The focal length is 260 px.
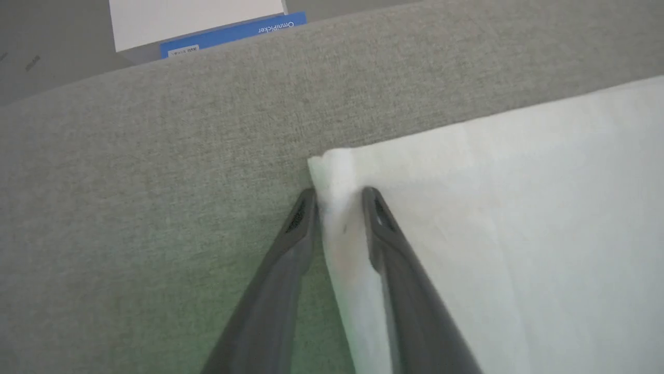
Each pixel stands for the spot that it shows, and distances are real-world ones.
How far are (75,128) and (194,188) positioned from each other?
6.0cm

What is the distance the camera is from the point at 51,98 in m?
0.107

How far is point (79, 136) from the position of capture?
106 millimetres

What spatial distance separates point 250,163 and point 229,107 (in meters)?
0.025

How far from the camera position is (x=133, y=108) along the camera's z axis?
10.8cm

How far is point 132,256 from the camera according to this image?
10.3 cm

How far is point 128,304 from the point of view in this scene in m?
0.100

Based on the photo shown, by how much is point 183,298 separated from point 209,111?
0.252 ft

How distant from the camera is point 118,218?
104mm

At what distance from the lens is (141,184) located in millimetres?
105

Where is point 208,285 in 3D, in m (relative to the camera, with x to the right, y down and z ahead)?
(-0.048, 0.043, 0.100)

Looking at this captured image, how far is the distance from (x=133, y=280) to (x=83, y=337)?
31 millimetres

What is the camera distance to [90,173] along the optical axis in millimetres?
105

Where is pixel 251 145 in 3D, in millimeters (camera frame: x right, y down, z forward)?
(-33, -13, 106)
